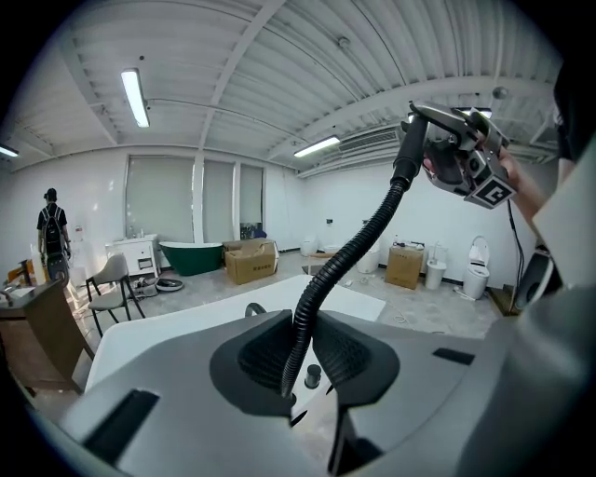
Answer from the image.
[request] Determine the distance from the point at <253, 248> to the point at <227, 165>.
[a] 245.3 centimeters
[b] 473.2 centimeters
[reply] a
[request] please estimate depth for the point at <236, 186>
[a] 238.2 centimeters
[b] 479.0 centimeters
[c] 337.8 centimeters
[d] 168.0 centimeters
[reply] c
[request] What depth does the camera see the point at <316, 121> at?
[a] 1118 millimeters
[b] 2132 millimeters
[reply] b
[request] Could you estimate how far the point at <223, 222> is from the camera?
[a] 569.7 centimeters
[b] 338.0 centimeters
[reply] b
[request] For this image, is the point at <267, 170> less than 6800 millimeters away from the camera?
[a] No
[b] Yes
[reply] b
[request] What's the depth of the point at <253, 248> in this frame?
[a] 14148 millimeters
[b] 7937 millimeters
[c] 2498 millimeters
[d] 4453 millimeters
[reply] c
